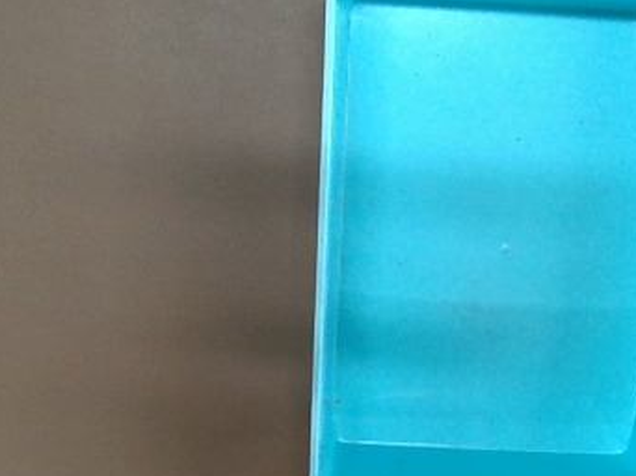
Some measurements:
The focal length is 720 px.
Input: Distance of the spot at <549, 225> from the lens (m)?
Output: Somewhere near 0.467 meters.
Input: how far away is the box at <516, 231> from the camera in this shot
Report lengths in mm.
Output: Depth: 469 millimeters.
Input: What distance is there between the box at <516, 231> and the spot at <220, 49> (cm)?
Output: That's roughly 21.8 centimeters.
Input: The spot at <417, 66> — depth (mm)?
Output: Maybe 449 millimeters.
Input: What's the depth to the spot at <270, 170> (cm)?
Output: 46.7 centimeters, roughly.
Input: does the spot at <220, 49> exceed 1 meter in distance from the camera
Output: no
